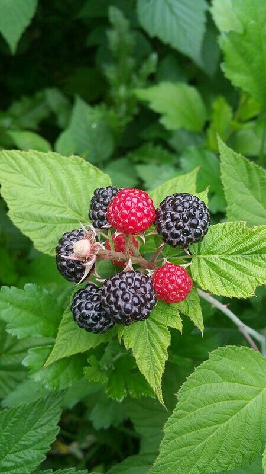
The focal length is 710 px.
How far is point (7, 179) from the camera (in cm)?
20.3
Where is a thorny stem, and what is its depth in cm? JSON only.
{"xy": [125, 258], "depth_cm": 18.0}
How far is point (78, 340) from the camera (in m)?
0.193
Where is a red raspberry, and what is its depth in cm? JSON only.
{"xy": [131, 211], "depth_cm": 17.2}
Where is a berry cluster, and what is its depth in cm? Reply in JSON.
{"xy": [125, 253], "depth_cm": 17.9}
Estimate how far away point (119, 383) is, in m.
0.207
